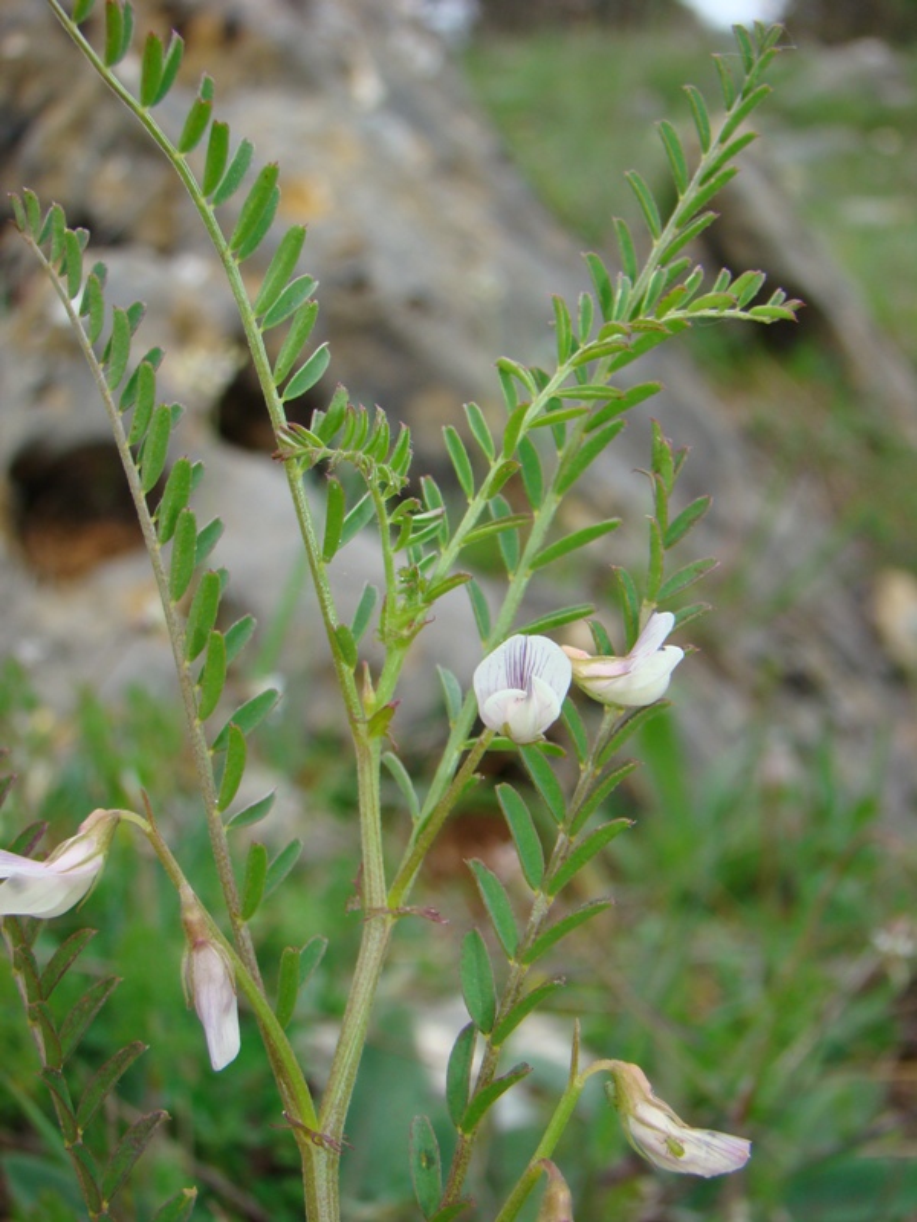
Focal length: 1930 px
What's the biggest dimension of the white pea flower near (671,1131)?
1.3 cm or so.
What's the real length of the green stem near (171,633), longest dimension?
Around 6.7 cm, longest side.
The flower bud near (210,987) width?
About 0.4 cm.
